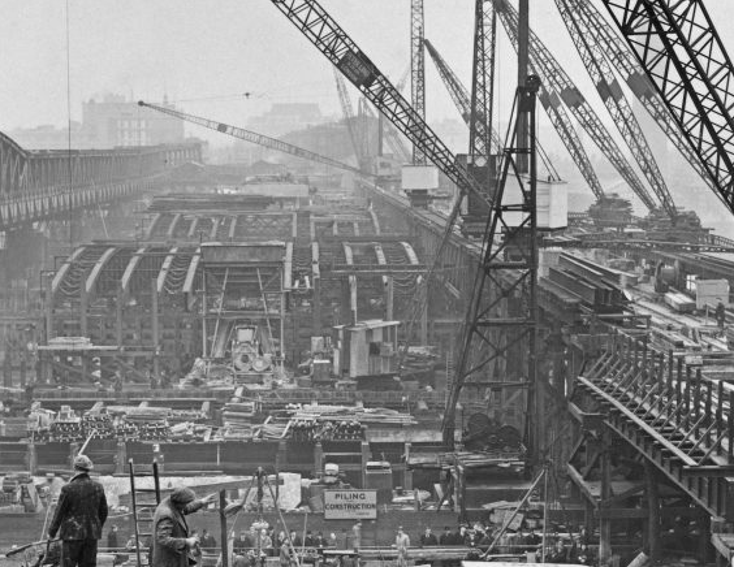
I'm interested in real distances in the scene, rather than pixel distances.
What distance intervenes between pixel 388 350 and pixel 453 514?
1954 cm

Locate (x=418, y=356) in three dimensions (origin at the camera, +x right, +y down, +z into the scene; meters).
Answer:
(1.92, 2.77, 53.01)

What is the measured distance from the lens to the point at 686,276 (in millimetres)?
51277

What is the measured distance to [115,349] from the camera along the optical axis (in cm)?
5229

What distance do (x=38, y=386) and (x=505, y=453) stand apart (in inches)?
707

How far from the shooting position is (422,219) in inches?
2798

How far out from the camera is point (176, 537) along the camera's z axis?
11.6 m

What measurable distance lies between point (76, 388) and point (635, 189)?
3228 cm

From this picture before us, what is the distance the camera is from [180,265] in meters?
62.2

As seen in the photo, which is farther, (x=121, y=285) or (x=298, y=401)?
(x=121, y=285)

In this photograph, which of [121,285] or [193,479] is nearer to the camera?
[193,479]

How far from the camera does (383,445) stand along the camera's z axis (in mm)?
38095

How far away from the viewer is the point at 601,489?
27.9 meters

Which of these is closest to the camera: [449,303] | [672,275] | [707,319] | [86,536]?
[86,536]

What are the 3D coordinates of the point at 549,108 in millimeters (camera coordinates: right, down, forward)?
(8684, -8327, 67865)

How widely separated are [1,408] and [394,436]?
12.7m

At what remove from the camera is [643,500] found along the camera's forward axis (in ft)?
92.3

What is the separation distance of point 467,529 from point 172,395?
17916 millimetres

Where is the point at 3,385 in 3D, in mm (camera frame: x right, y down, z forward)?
(-13036, 3657, 49703)

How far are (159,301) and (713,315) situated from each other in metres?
24.0

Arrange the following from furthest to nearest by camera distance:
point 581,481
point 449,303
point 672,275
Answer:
point 449,303 → point 672,275 → point 581,481

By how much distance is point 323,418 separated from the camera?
39834 mm

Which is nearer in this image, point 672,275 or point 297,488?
point 297,488
